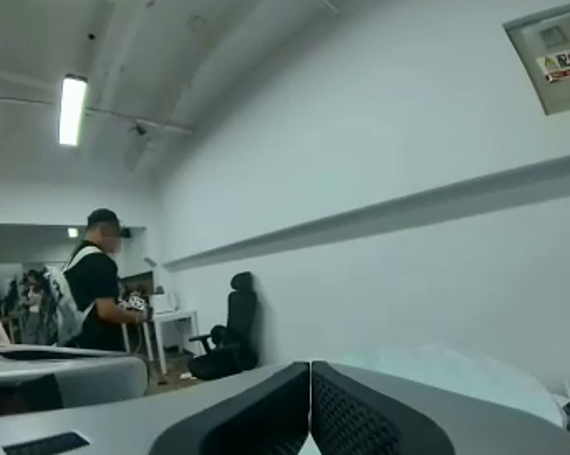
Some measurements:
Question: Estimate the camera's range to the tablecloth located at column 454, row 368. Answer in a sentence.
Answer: The tablecloth located at column 454, row 368 has a depth from the camera of 70 centimeters.

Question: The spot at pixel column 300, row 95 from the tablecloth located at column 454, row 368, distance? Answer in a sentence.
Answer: From the spot at pixel column 300, row 95 to the tablecloth located at column 454, row 368 it is 199 centimeters.

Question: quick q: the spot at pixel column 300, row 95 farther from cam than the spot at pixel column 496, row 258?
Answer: Yes

